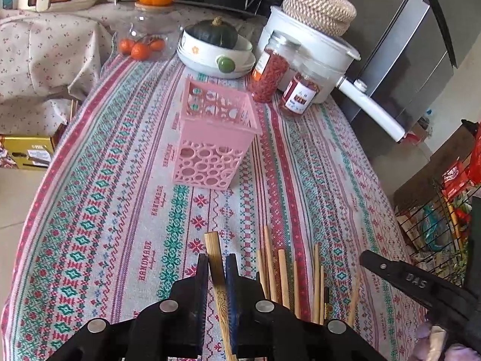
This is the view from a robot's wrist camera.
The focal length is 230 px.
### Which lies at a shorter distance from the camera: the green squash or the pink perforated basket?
the pink perforated basket

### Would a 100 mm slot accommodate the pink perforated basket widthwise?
yes

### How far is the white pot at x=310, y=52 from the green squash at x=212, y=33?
206 mm

